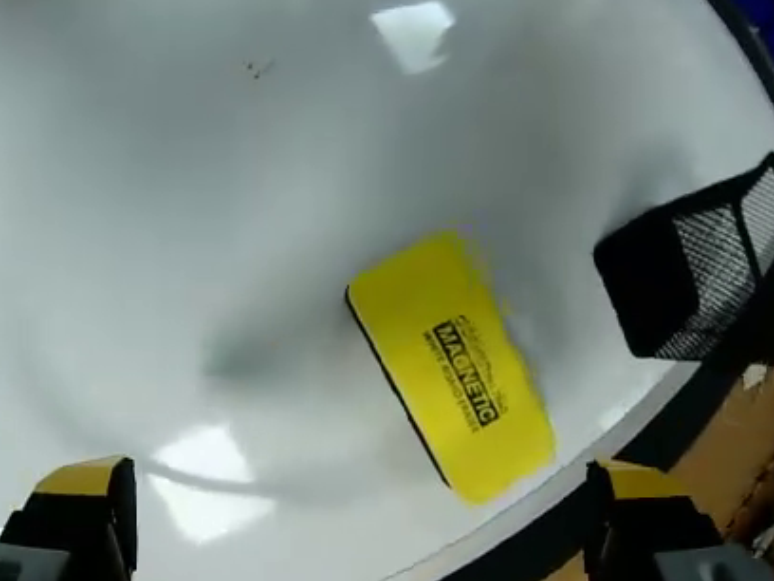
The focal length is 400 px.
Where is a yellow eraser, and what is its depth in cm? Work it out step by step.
Location: (423, 308)
Edges: (400, 399), (510, 342)
Size in pixels = sqrt((510 - 400)^2 + (399 - 342)^2) = 124 px
Real size ≈ 4.9 cm
Distance from the camera = focal length * real size / size in pixels = 400 * 4.9 / 124 = 15.8 cm
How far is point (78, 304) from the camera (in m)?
0.16
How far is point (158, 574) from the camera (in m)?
0.15
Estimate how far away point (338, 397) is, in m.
0.17
